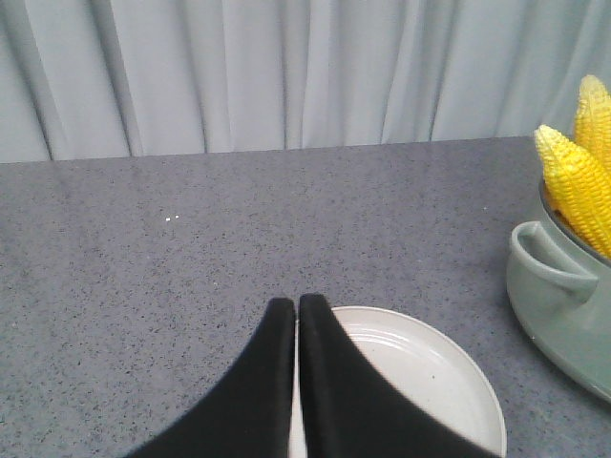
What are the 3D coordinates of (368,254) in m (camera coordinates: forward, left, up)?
(0.552, -0.089, -0.052)

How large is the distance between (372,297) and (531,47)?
490 mm

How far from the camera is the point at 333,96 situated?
28.58 inches

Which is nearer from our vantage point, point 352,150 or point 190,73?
point 190,73

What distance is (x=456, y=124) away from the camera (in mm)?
771

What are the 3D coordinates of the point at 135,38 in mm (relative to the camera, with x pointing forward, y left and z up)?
(651, 216, 235)

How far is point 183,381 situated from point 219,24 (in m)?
0.472

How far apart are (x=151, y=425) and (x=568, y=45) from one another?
0.744 metres

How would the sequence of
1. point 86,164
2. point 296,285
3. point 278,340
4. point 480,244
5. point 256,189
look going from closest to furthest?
point 278,340
point 296,285
point 480,244
point 256,189
point 86,164

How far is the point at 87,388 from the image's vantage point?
41.7 cm

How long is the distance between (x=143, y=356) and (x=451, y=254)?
348mm

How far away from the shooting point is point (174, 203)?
0.649m

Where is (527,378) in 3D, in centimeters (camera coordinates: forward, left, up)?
(41.2, -20.3, -14.6)

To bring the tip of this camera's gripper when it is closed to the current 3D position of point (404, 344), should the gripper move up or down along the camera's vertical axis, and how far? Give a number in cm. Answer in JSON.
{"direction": "down", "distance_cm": 9.1}

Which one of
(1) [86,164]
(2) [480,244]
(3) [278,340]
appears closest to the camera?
(3) [278,340]

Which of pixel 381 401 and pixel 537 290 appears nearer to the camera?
pixel 381 401

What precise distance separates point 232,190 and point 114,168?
0.201m

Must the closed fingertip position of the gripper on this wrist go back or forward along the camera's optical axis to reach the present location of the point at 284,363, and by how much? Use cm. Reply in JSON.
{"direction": "back", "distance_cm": 3.5}

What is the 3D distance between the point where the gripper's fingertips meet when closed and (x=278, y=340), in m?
0.028

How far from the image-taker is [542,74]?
744mm

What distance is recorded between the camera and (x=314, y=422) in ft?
0.235

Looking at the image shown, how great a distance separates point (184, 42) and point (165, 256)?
31.5cm

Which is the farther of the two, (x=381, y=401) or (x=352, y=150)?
(x=352, y=150)

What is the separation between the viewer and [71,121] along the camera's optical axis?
0.719 metres

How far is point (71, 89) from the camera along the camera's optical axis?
68.8 cm

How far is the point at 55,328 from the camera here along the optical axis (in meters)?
0.474

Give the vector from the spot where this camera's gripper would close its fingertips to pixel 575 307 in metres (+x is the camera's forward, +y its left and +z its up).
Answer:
(0.240, -0.214, -0.044)
